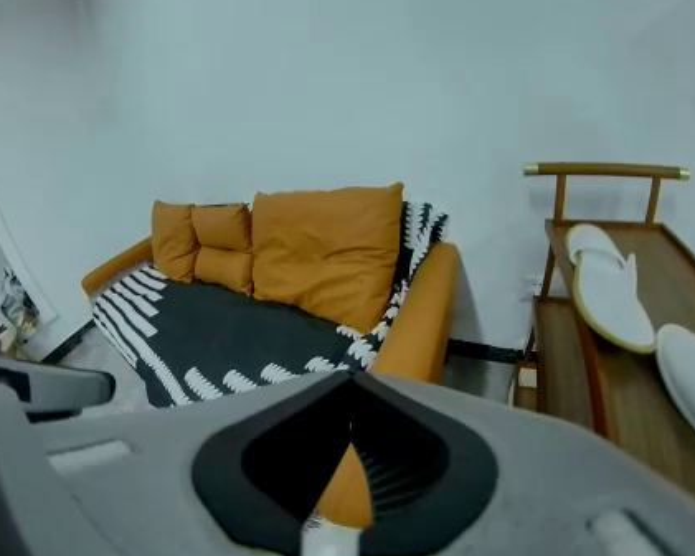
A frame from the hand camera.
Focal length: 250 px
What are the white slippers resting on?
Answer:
A wooden shelf unit
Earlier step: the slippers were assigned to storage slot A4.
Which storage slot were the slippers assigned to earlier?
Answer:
Slot A4
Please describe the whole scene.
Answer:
A sofa with cushions and a dark, white-patterned throw stands against a plain pale wall. To the right is a wooden shelf unit with a raised handle-like bar and a pair of white slippers on top. Part of a grey gripper fills the bottom of the view.
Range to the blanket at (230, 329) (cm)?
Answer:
75.6 centimeters.
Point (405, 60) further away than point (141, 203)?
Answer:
No.
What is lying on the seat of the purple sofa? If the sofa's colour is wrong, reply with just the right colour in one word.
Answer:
Orange
